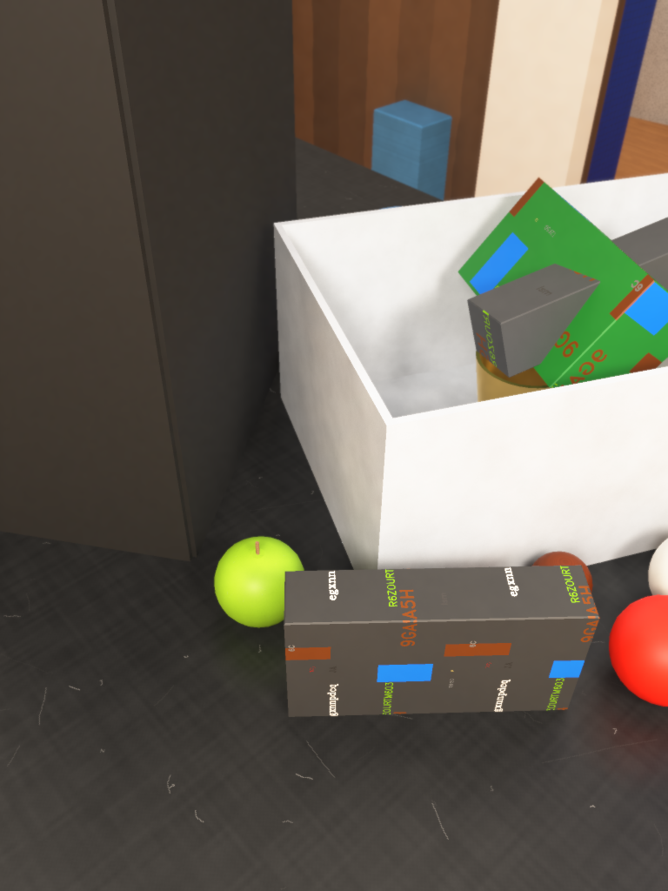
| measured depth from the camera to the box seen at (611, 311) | 54 cm |
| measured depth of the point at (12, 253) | 45 cm |
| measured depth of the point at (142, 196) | 42 cm |
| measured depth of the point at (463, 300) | 74 cm |
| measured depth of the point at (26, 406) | 53 cm |
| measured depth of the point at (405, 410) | 73 cm |
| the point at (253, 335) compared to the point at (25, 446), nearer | the point at (25, 446) |
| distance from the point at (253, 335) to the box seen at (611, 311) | 28 cm |
